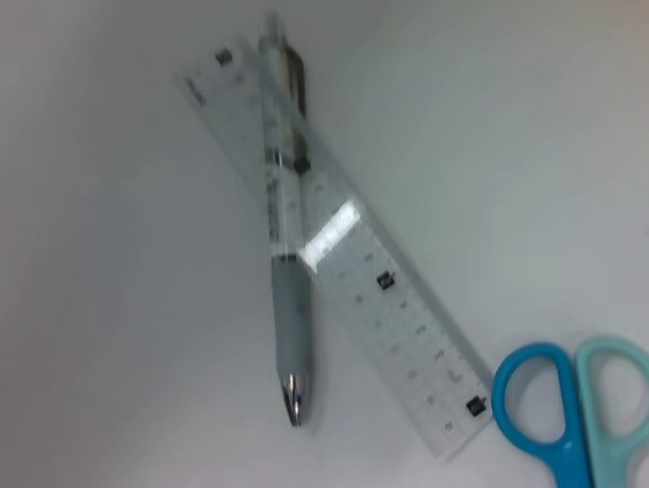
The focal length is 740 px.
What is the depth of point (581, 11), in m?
0.270
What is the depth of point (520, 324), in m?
0.242
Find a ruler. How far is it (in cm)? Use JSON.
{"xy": [426, 363], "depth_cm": 24.1}
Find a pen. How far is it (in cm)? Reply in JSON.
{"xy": [286, 148], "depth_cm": 26.4}
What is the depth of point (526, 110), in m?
0.262
